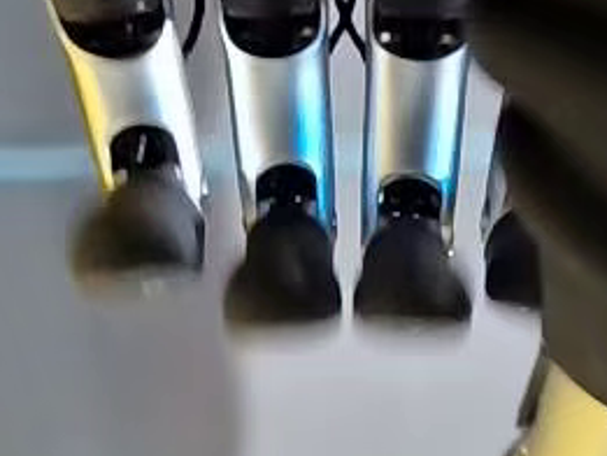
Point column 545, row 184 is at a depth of 0.067 m.
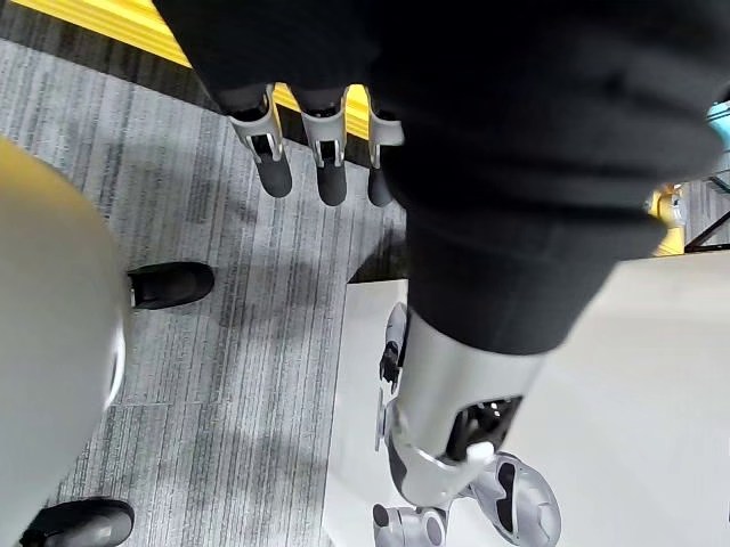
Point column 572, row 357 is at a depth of 0.283 m.
